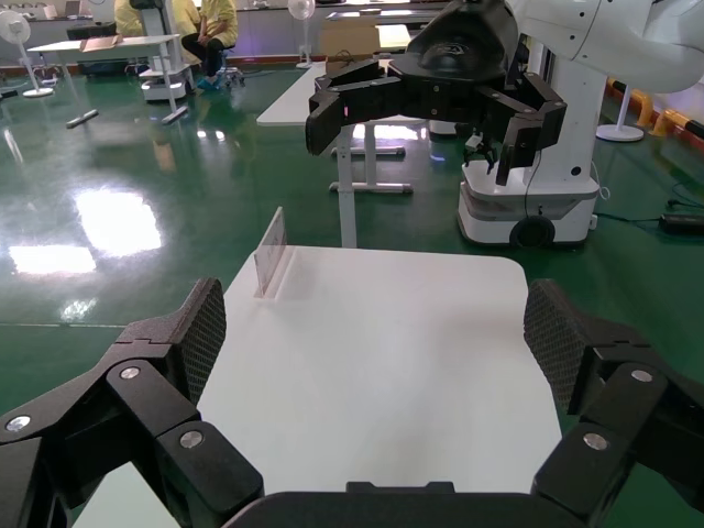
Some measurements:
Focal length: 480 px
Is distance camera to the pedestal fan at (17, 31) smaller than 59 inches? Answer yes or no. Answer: no
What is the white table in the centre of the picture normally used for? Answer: It is normally used to provide a flat surface for placing objects or carrying out work.
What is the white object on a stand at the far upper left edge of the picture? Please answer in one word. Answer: Fan
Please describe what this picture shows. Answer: The picture shows a black robotic gripper open above an empty white tabletop in a room with a glossy green floor, with robotic equipment, other tables and people in yellow clothing in the background.
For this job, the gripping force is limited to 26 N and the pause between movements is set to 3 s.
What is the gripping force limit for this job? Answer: 26 N
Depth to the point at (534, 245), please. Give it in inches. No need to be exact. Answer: 76
